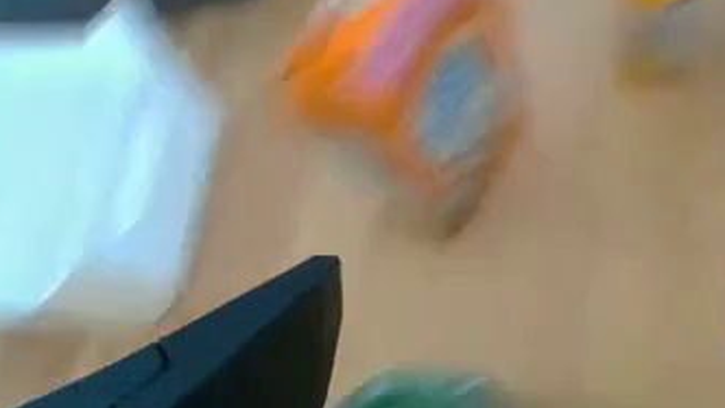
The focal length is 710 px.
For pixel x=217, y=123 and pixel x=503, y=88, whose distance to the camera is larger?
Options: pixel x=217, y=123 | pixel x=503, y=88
pixel x=217, y=123
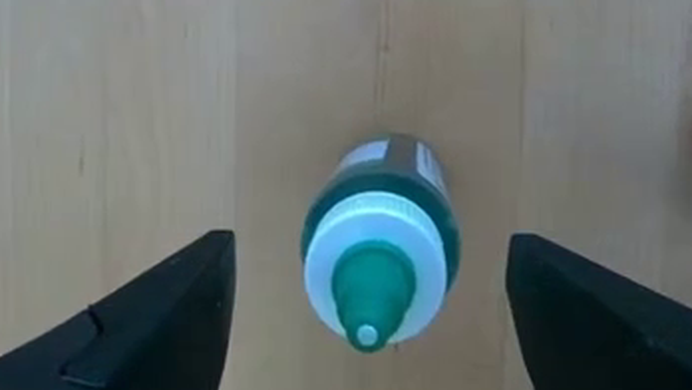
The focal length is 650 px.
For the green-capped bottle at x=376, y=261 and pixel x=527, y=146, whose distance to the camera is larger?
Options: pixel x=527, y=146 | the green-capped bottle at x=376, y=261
pixel x=527, y=146
